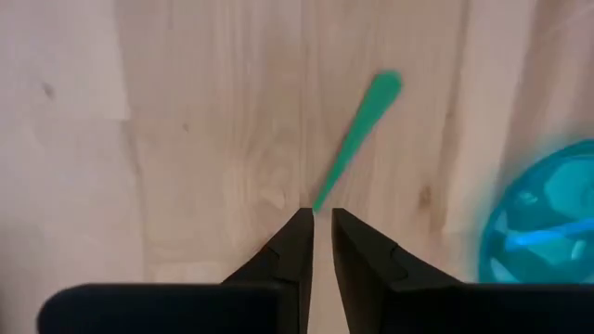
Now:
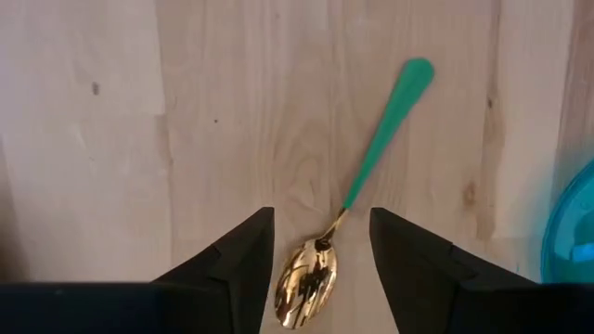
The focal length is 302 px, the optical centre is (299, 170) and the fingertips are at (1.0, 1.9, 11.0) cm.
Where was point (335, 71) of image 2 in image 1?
[307, 78]
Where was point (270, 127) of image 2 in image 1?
[242, 132]
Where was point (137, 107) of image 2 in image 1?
[98, 111]
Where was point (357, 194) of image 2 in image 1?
[326, 196]
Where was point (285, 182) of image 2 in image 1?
[257, 186]
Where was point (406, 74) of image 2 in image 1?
[375, 87]
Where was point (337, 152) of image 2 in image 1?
[307, 157]
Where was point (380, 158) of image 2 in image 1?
[348, 163]
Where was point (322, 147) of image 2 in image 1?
[293, 152]
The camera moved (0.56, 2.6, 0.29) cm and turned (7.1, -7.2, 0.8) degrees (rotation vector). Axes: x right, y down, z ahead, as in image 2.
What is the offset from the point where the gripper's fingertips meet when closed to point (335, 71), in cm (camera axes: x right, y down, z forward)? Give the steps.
Same point in image 1: (307, 78)
Lens distortion: small
Without the rotation = (307, 78) rotated by (-7.1, 7.2, -0.8) degrees = (344, 117)
Disparity in y = 117 − 71 = 46 px
Pixels from centre = 117 − 170 = -53 px
Depth = (focal length × move down − pixels from centre × move ahead) / disparity = (302 × 2.6 − (-53) × 0.29) / 46 = (785.2 − (-15.37)) / 46 = 800.57 / 46 = 17.4 cm
Right of the camera = (x − centre x) × depth / focal length = (335 − 299) × 17.4 / 302 = 2.1 cm
Down from the camera = (y − centre y) × depth / focal length = (71 − 170) × 17.4 / 302 = -5.7 cm
Offset = (right, down, depth) − fingertips = (2.1, -5.7, 17.4) − (1.0, 1.9, 11.0) = (1.1, -7.6, 6.4) cm
Between the fingers? no
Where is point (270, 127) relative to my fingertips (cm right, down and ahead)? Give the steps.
Same point in image 1: (242, 132)
Lens distortion: small
Without the rotation = (242, 132) rotated by (-7.1, 7.2, -0.8) degrees = (281, 170)
Disparity in y = 170 − 127 = 43 px
Pixels from centre = 170 − 170 = 0 px
Depth = (focal length × move down − pixels from centre × move ahead) / disparity = (302 × 2.6 − 0 × 0.29) / 43 = (785.2 − 0) / 43 = 785.2 / 43 = 18.3 cm
Right of the camera = (x − centre x) × depth / focal length = (270 − 299) × 18.3 / 302 = -1.8 cm
Down from the camera = (y − centre y) × depth / focal length = (127 − 170) × 18.3 / 302 = -2.6 cm
Offset = (right, down, depth) − fingertips = (-1.8, -2.6, 18.3) − (1.0, 1.9, 11.0) = (-2.8, -4.5, 7.3) cm
Between the fingers? no
